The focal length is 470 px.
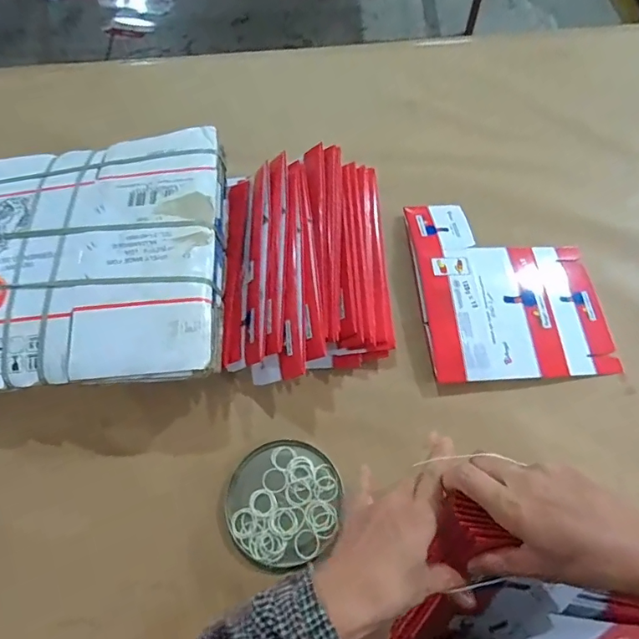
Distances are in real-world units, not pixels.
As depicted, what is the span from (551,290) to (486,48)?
0.575 metres

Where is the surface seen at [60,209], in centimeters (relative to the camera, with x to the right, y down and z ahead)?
(-43.8, -18.6, 79.3)

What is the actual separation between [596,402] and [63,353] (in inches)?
31.81

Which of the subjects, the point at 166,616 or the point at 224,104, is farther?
the point at 224,104

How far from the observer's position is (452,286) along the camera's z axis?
2.585 feet

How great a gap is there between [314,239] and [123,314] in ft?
1.037

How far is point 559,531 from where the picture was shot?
1.009 feet

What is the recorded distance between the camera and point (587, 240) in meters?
0.891

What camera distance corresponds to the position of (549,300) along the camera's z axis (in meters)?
0.786

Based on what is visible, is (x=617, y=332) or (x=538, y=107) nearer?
(x=617, y=332)

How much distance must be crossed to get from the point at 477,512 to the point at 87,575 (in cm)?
60.0

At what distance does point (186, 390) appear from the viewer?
76.0cm

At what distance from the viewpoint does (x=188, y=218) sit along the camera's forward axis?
75.4cm

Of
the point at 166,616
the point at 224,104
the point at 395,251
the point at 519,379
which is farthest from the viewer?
the point at 224,104

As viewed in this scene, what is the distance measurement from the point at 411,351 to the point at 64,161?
2.346ft

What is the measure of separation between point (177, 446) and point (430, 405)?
0.401m

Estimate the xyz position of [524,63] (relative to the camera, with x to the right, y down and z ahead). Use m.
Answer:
(0.447, -0.558, 1.020)

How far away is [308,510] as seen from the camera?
0.680m

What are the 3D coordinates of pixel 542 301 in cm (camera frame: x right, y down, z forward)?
(37.3, -3.0, 78.5)

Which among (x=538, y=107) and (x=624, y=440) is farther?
(x=538, y=107)

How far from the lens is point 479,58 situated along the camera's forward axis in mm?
1005

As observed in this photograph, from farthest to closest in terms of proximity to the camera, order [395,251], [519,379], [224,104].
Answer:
[224,104] → [395,251] → [519,379]

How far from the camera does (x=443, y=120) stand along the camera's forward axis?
1.032m
